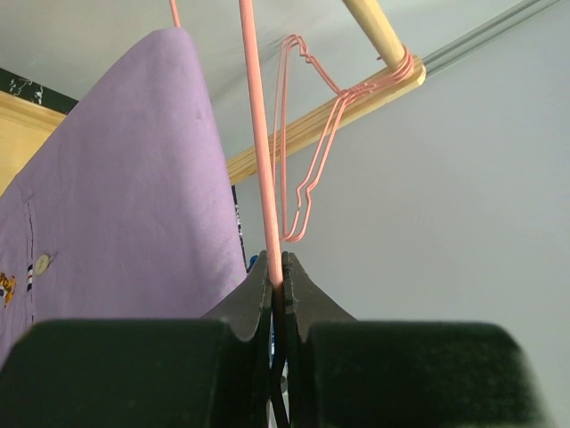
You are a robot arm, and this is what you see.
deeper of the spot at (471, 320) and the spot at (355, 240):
The spot at (355, 240).
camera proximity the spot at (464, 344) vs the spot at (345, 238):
The spot at (464, 344).
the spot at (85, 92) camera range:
680 mm.
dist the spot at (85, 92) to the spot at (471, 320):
869 mm.
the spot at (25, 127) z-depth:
586 mm.
